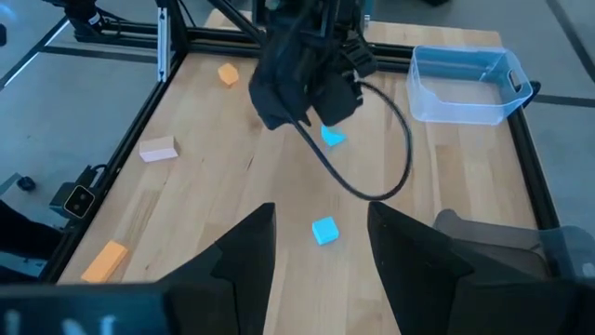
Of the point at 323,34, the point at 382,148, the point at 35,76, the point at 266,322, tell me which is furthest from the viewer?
the point at 35,76

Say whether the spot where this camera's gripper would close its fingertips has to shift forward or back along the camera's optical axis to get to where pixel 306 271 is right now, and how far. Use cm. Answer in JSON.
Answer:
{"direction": "forward", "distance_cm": 33.8}

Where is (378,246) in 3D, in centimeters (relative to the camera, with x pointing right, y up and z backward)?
(2.7, -2.6, -9.7)

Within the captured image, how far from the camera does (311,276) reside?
443mm

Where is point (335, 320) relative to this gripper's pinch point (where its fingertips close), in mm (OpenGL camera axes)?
(44, -193, -302)

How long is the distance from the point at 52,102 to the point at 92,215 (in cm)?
187.2

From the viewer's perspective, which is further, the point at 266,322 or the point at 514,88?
the point at 514,88

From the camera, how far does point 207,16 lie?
0.80 m

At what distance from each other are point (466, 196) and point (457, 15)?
2.34 m

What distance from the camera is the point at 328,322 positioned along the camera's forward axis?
0.41 metres

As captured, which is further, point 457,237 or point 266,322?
point 457,237

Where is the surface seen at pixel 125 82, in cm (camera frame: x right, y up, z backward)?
(-111.7, 55.5, -194.6)

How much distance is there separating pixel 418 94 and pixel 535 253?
0.32 m

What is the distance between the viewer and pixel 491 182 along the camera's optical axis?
1.709ft

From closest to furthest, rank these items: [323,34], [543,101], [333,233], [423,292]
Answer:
[423,292], [323,34], [333,233], [543,101]

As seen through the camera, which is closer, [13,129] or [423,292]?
[423,292]

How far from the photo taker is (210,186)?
52.9 centimetres

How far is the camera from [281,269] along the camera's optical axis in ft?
1.47

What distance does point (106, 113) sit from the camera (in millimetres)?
1805

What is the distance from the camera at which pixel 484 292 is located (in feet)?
0.17

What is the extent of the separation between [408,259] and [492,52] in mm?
704

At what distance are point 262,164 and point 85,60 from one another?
221.3cm

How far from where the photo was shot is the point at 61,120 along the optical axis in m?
1.79

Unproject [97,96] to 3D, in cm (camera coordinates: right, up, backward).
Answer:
(-126.4, 45.1, -189.0)

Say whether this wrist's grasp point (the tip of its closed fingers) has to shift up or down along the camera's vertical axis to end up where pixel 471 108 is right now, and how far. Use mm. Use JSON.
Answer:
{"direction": "up", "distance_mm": 129}

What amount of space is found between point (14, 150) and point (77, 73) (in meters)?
0.64

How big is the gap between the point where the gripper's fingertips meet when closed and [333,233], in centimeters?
35.5
